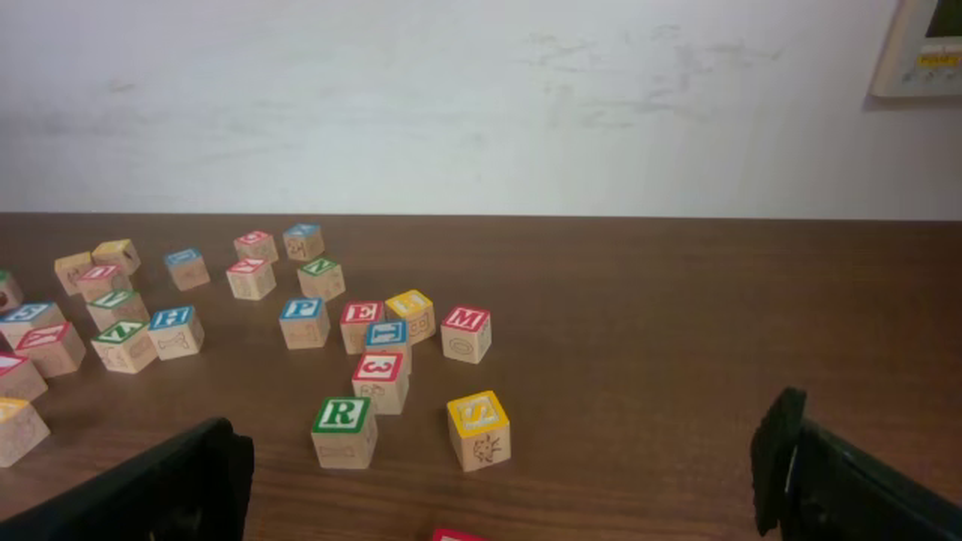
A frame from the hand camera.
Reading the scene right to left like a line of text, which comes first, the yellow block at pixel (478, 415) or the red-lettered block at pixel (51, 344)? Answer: the yellow block
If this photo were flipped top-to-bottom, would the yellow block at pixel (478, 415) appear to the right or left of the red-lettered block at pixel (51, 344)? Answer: right
